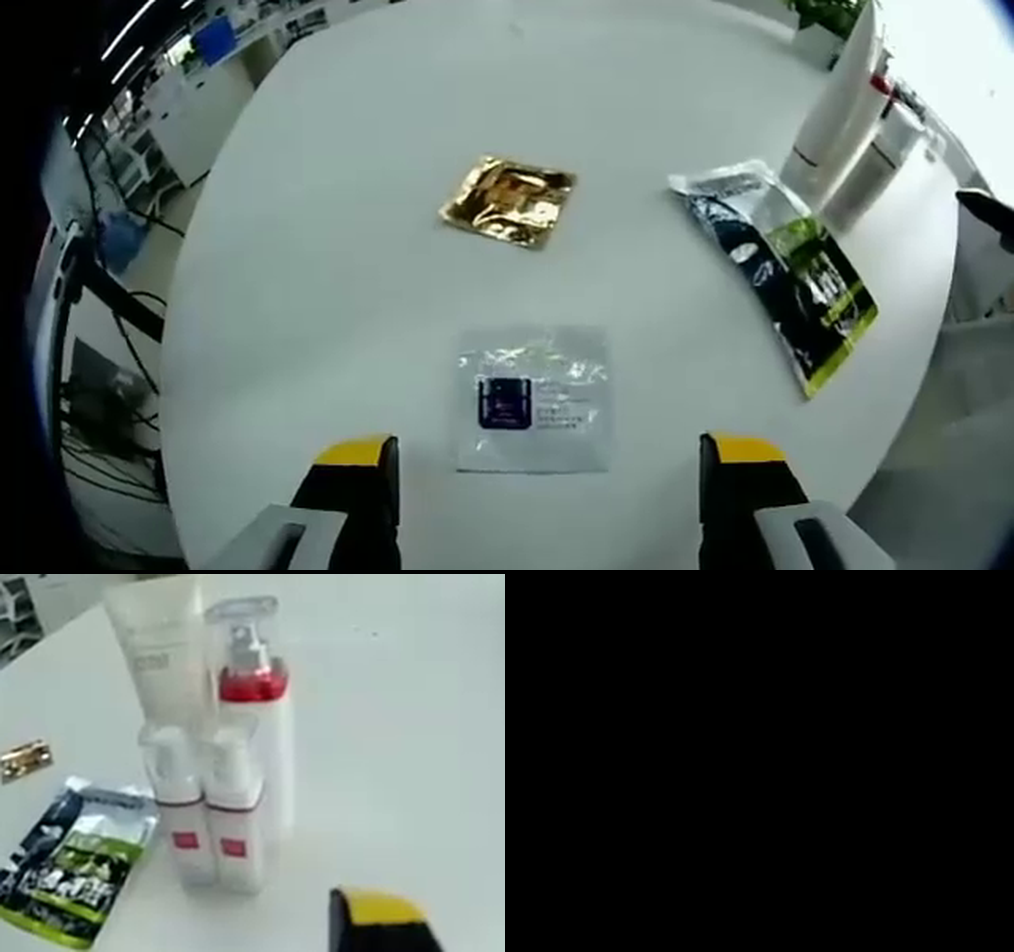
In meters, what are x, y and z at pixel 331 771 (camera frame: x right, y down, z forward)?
(0.070, 0.008, 0.342)

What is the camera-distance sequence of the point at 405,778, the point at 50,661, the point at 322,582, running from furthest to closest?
the point at 322,582, the point at 50,661, the point at 405,778

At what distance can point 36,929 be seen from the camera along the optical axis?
22.9 centimetres

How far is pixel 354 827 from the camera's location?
0.290 metres

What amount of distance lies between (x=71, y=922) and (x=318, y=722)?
0.958 ft

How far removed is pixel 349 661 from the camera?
0.502m

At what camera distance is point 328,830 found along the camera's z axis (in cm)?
29.2

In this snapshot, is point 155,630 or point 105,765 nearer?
point 155,630

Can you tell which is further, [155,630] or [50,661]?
[50,661]

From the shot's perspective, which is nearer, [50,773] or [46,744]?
[50,773]

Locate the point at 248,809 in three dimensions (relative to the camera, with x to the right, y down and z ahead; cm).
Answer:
(-0.1, 2.4, 20.4)

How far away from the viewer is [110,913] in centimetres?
24.4

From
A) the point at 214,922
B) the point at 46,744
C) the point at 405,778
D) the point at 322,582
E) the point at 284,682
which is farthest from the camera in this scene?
the point at 322,582

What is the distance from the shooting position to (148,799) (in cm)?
33.0

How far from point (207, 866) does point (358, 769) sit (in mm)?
165

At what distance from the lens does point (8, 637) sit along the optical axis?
114.72 inches

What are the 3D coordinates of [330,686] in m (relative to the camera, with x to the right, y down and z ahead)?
(0.094, -0.086, 0.455)

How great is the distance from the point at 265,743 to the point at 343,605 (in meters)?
0.564

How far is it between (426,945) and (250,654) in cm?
16.5

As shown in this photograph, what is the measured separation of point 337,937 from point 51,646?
82.9 centimetres

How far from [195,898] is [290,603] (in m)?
0.630

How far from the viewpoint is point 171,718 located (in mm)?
237

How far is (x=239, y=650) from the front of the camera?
207 millimetres
